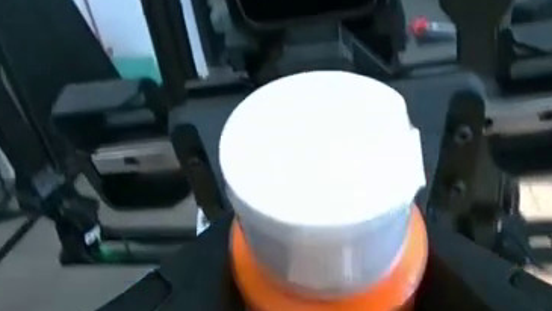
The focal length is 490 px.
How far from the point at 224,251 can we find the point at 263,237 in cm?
1.9

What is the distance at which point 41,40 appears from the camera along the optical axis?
2.756 metres

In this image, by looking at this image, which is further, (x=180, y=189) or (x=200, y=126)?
(x=180, y=189)

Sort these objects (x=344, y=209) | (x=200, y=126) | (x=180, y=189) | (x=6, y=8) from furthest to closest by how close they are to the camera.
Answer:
(x=6, y=8), (x=180, y=189), (x=200, y=126), (x=344, y=209)

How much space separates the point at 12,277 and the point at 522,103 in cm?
241.5

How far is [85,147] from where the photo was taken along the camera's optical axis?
16.3 centimetres

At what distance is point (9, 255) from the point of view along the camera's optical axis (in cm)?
229.2

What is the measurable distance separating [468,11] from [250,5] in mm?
392

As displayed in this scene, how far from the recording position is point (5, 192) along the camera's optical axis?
103.83 inches

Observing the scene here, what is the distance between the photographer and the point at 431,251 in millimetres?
83

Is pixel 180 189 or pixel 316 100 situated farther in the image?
pixel 180 189

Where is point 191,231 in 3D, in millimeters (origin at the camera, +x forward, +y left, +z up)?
(802, 137, -124)

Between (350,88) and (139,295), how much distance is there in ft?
0.138

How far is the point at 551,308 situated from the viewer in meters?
0.062

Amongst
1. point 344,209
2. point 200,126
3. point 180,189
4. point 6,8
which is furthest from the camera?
point 6,8

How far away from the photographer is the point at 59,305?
1.940m

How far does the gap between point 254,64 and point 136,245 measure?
69.8 centimetres

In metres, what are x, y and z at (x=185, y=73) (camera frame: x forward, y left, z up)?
(0.531, 0.098, 0.090)

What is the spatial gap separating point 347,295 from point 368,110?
0.091 feet

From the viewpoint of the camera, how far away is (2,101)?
2.076 ft

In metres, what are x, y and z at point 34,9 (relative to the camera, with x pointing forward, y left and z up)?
(2.732, 1.364, 0.824)

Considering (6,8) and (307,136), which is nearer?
(307,136)

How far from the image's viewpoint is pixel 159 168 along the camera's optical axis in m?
0.168
